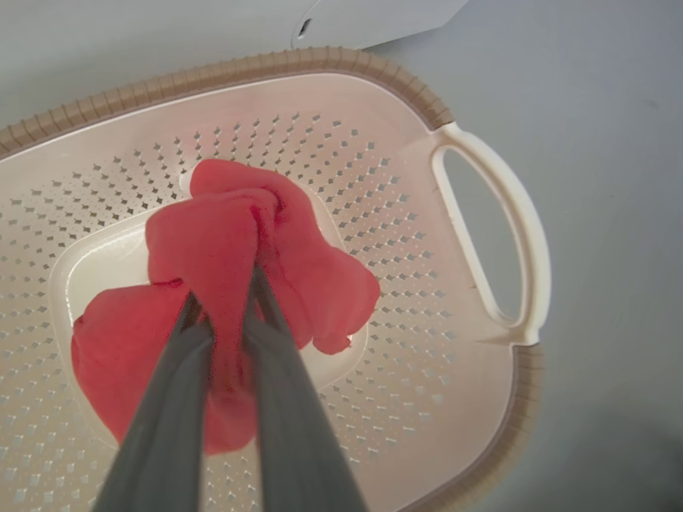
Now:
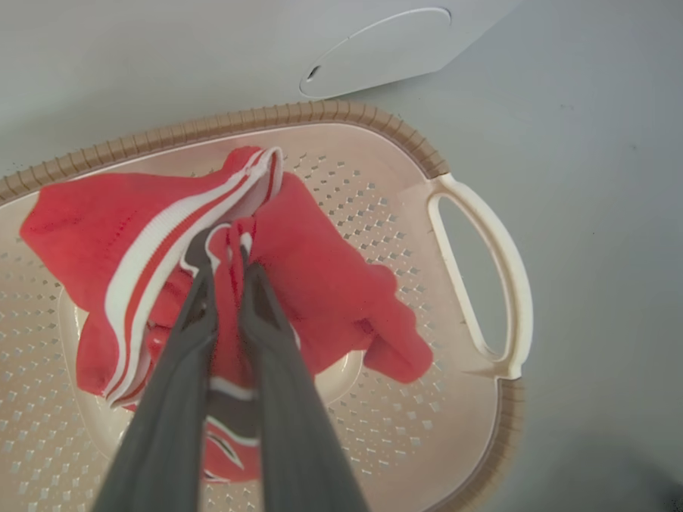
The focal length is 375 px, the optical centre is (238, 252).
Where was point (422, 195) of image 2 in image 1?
[425, 150]
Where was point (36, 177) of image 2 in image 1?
[2, 142]
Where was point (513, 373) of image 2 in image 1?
[529, 338]
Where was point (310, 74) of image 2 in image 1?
[301, 30]
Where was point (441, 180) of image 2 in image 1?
[445, 130]
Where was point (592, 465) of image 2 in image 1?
[614, 439]
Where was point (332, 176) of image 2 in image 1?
[329, 138]
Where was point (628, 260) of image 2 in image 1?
[649, 222]
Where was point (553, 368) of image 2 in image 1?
[572, 339]
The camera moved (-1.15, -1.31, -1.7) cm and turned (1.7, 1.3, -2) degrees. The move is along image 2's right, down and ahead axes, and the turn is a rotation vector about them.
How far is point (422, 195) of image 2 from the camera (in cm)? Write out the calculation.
In image 1: (425, 150)
Lens distortion: small
Corrected for the turn = (425, 150) rotated by (-1.7, -1.3, 2) degrees = (416, 169)
Parallax in y = 169 - 195 = -26 px
Pixels from centre = 169 - 252 = -83 px
Depth = (focal length * move down - pixels from centre * move ahead) / parallax = (375 * (-1.31) - (-83) * (-1.7)) / (-26) = (-491.25 - 141.1) / (-26) = -632.35 / (-26) = 24.3 cm
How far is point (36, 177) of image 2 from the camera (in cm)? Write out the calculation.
In image 1: (2, 142)
Lens distortion: small
Corrected for the turn = (2, 142) rotated by (-1.7, -1.3, 2) degrees = (-4, 144)
Parallax in x = -4 - 36 = -40 px
Pixels from centre = -4 - 238 = -242 px
Depth = (focal length * move right - pixels from centre * move ahead) / parallax = (375 * (-1.15) - (-242) * (-1.7)) / (-40) = (-431.25 - 411.4) / (-40) = -842.65 / (-40) = 21.1 cm
